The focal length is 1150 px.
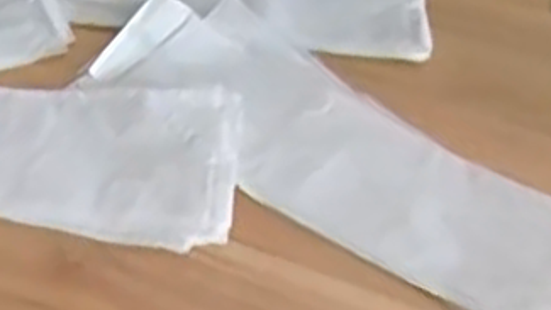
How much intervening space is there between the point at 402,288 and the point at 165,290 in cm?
10.7

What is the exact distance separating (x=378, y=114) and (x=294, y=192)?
3.09 inches

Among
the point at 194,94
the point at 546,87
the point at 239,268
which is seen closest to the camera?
the point at 239,268

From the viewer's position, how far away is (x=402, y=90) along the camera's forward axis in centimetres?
62.5

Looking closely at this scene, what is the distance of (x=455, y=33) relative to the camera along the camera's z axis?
663mm

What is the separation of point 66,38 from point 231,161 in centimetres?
12.5

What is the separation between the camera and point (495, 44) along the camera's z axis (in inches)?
26.04

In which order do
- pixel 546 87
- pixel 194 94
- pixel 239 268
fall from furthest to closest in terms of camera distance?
pixel 546 87
pixel 194 94
pixel 239 268

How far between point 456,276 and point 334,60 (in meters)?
0.15

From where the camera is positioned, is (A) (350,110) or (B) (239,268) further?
(A) (350,110)

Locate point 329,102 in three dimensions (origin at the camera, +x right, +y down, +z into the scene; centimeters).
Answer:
(2.8, -2.8, 60.2)

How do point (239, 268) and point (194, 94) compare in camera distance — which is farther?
point (194, 94)

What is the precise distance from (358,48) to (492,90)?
0.08 meters

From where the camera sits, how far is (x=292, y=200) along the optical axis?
551 millimetres

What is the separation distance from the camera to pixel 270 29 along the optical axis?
63.6 centimetres

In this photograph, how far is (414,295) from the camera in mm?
525

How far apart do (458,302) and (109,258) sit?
158 millimetres

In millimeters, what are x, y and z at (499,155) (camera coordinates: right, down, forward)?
(116, 0, 604)

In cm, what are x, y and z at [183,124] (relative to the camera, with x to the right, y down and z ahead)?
(-4.5, -1.5, 56.6)

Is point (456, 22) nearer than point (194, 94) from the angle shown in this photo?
No

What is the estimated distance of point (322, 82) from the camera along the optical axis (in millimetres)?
612

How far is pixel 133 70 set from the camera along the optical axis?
0.60 meters

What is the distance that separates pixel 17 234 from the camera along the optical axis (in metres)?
0.52
